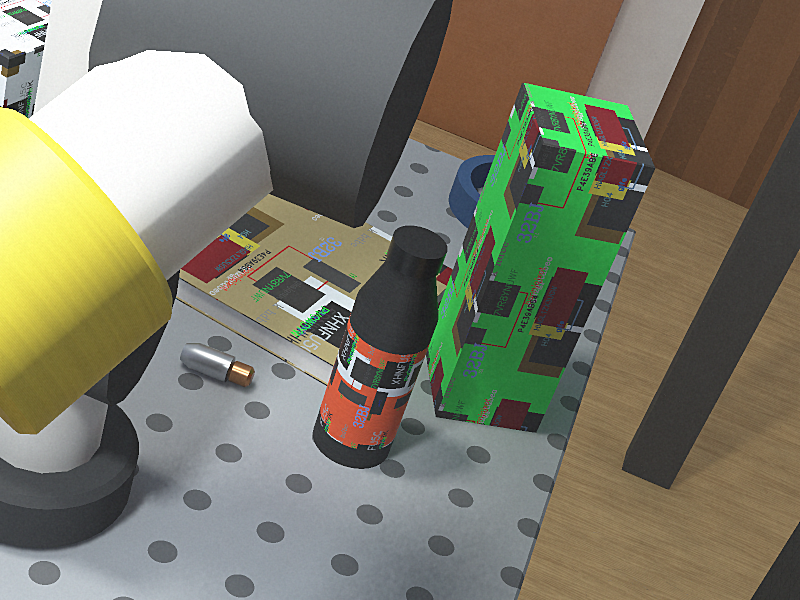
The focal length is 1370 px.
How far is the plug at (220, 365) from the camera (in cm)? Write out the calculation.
Real size ≈ 4.5 cm
Opposite edges: (182, 350), (252, 378)
Size in pixels = √((252 − 182)² + (378 − 350)²) = 75 px
Depth = focal length × real size / size in pixels = 1370 × 4.5 / 75 = 82.2 cm
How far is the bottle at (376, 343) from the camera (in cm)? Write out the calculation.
Real size ≈ 4.6 cm
Opposite edges: (344, 333), (423, 360)
Size in pixels = √((423 − 344)² + (360 − 333)²) = 83 px
Depth = focal length × real size / size in pixels = 1370 × 4.6 / 83 = 75.9 cm
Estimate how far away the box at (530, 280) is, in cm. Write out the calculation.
Real size ≈ 21.0 cm
Opposite edges: (478, 423), (598, 99)
Size in pixels = √((598 − 478)² + (423 − 99)²) = 346 px
Depth = focal length × real size / size in pixels = 1370 × 21.0 / 346 = 83.2 cm
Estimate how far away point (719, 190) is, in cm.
326.2
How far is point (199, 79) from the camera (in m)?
0.358
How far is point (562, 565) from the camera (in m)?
2.107
